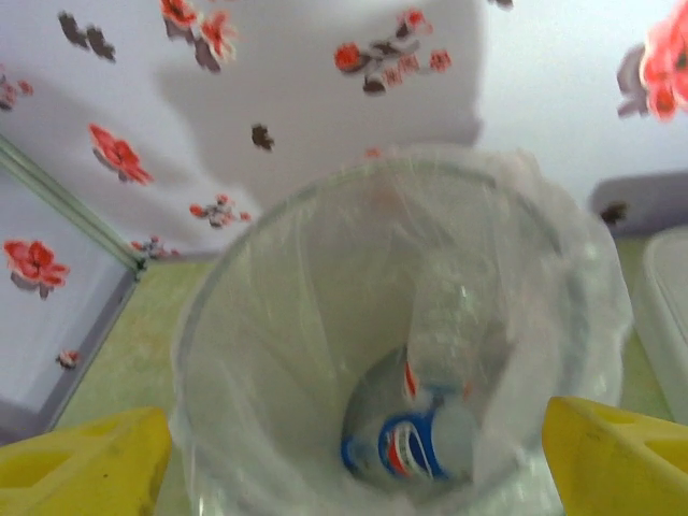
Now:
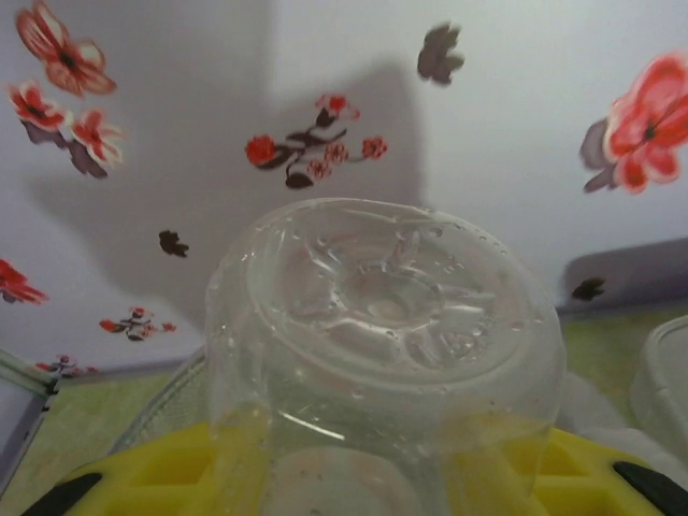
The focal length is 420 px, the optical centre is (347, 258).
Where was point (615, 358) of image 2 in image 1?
[625, 271]
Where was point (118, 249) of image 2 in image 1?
[217, 139]
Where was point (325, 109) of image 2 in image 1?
[404, 22]
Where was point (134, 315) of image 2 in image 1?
[219, 202]
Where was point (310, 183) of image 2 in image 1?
[383, 90]
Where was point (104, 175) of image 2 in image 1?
[218, 70]
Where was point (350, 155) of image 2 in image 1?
[420, 66]
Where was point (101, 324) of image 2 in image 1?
[191, 208]
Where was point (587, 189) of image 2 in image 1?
[620, 113]
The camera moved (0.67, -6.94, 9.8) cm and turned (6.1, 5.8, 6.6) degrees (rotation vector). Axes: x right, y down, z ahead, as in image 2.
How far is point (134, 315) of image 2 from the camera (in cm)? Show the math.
Same point in image 1: (219, 202)
Lens distortion: small
Corrected for the turn = (219, 202) rotated by (-6.1, -5.8, -6.6) degrees = (169, 264)
Disparity in y = 264 − 315 = -51 px
Pixels from centre = 264 − 258 = 6 px
Depth = (focal length × move down − pixels from centre × move ahead) ÷ disparity = (420 × (-6.94) − 6 × 9.8) ÷ (-51) = (-2914.8 − 58.8) ÷ (-51) = -2973.6 ÷ (-51) = 58.3 cm
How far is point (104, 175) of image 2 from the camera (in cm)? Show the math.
Same point in image 1: (218, 70)
Lens distortion: small
Corrected for the turn = (218, 70) rotated by (-6.1, -5.8, -6.6) degrees = (158, 133)
Disparity in x = 158 − 104 = 54 px
Pixels from centre = 158 − 347 = -189 px
Depth = (focal length × move right − pixels from centre × move ahead) ÷ disparity = (420 × 0.67 − (-189) × 9.8) ÷ 54 = (281.4 − (-1852.2)) ÷ 54 = 2133.6 ÷ 54 = 39.5 cm
